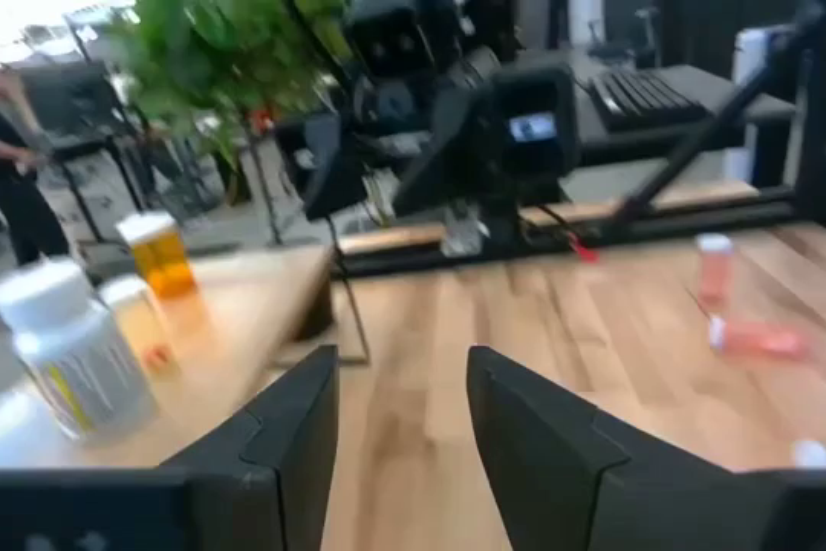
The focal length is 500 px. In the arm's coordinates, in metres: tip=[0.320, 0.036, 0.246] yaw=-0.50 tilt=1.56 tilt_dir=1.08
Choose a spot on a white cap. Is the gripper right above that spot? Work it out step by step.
White cap: pixel (40, 296)
Spot straight below the gripper: below the picture
Error right in the picture ~ -0.172 m
Error up in the picture ~ 0.128 m
Picture right, in the arm's axes = (cos(yaw), sin(yaw)) = (cos(-0.50), sin(-0.50)) = (0.878, -0.479)
Picture up, in the arm's axes = (-sin(yaw), cos(yaw)) = (0.479, 0.878)
Move = error right * picture right + error up * picture up = -0.172 * (0.878, -0.479) + 0.128 * (0.479, 0.878) = (-0.090, 0.195) m
Goal = tip + move = (0.320, 0.036) + (-0.090, 0.195) = (0.230, 0.231) m
Length of the move = sqrt((-0.090)**2 + 0.195**2) = 0.215 m
Lined up (within 0.02 m)? 0.215 >= 0.02, so no
